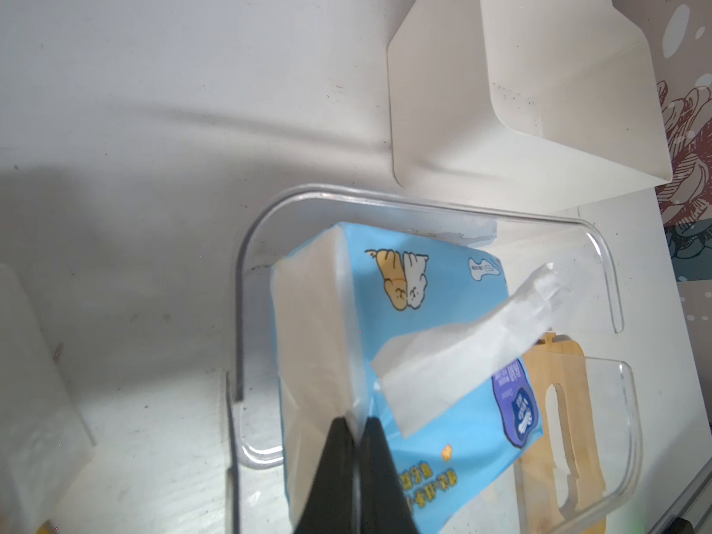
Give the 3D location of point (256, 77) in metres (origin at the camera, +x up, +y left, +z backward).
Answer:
(0.116, 0.064, -0.194)

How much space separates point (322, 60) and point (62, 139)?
0.161 m

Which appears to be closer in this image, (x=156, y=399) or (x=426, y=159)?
(x=156, y=399)

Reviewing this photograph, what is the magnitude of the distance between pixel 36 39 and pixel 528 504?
1.392 ft

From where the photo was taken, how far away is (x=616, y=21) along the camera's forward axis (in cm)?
23.4

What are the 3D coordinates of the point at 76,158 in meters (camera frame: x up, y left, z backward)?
(0.050, 0.138, -0.149)

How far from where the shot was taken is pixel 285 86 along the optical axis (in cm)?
20.2

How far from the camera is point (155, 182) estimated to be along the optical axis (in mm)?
163

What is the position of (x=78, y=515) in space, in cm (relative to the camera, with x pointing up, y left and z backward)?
(-10.2, 12.1, -13.5)

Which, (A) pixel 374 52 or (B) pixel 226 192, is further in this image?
(A) pixel 374 52

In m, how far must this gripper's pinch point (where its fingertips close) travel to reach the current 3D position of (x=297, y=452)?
0.025

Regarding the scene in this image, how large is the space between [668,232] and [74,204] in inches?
29.32

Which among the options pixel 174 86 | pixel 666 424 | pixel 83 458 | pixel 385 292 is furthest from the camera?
pixel 666 424

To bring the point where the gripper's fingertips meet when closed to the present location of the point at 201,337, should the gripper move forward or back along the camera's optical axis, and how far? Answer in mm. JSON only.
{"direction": "forward", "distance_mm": 67}

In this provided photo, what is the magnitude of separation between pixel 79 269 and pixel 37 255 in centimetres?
1.7

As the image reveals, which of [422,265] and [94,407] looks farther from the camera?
[94,407]

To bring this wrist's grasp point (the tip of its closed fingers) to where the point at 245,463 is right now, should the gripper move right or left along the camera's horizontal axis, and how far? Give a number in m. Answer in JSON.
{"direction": "left", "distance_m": 0.061}

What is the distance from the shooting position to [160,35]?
0.565 feet

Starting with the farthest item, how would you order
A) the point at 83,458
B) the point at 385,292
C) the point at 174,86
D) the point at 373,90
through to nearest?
the point at 373,90 > the point at 174,86 > the point at 83,458 > the point at 385,292

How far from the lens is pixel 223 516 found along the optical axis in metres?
0.158

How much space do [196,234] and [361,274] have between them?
0.115 metres

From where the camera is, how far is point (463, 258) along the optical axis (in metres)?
0.141

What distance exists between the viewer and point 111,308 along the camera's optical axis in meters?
0.148

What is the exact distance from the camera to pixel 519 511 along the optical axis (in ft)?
0.804

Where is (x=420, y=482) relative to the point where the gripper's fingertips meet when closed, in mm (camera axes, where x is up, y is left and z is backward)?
(-16, -19, -1)

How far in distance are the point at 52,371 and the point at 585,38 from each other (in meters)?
0.419

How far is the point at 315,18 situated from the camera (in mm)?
219
